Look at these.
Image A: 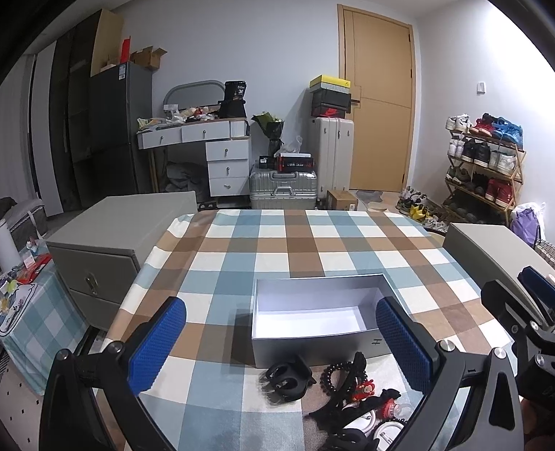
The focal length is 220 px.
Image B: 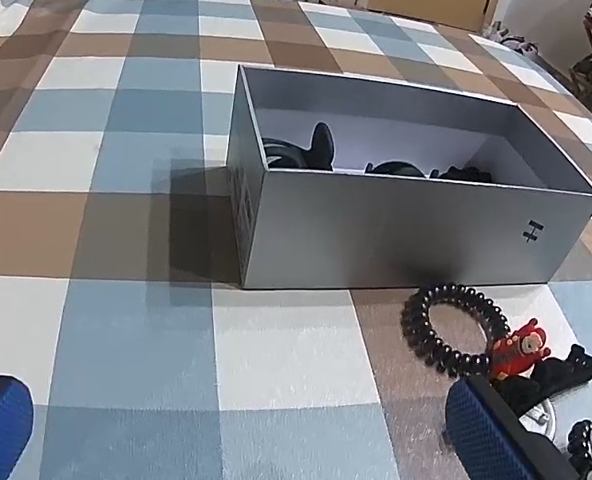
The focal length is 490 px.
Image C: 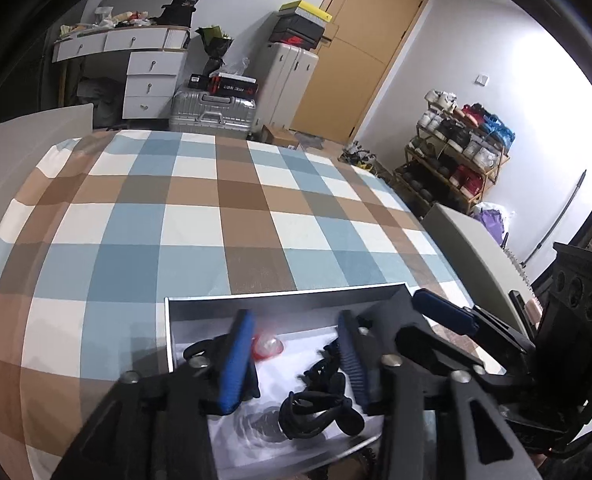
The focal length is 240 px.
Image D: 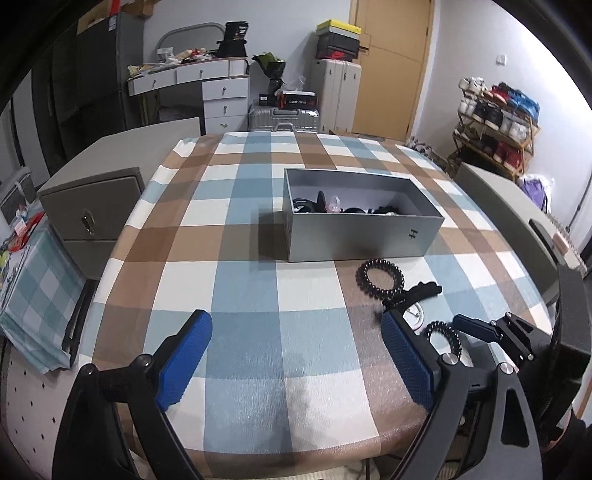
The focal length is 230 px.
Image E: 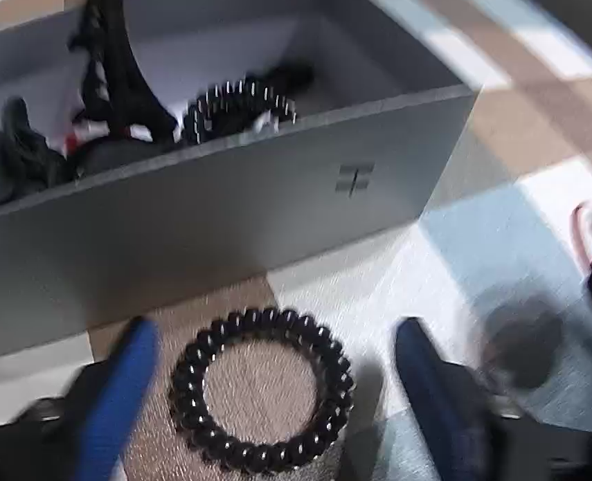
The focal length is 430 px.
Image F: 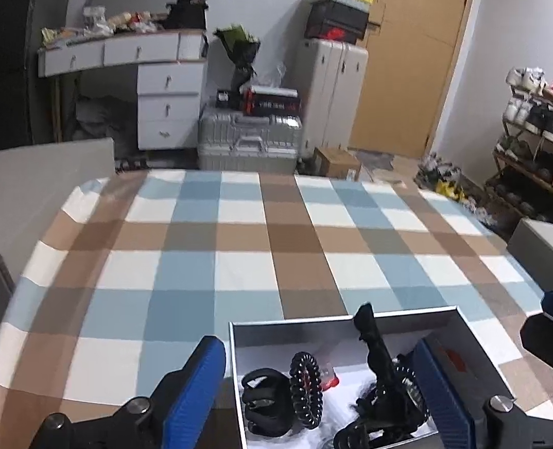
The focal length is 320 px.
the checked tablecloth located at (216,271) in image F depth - 1.1 ft
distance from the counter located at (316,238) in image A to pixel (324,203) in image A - 4.4 ft
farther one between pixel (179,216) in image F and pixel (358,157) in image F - Pixel (358,157) in image F
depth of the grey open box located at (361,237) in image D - 0.8 ft
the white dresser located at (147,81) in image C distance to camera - 3.3 ft
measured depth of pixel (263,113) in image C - 4.6 ft
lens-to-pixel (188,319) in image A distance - 0.9 ft
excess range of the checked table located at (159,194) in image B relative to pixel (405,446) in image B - 0.3 ft
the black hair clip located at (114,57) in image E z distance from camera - 0.4 ft
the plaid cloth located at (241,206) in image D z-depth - 1.0 ft
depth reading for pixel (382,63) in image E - 0.5 ft
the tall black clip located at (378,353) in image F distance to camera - 0.6 ft
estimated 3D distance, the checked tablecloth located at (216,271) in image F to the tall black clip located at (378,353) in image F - 0.7 ft
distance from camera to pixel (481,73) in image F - 5.8 ft
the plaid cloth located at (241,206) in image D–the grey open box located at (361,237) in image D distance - 0.6 ft
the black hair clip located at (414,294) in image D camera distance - 0.7 ft
